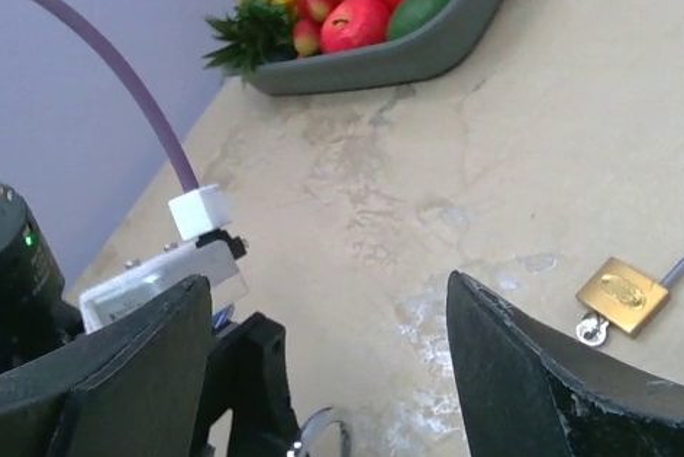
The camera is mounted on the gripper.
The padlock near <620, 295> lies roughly 22.4 cm from the fingertips.
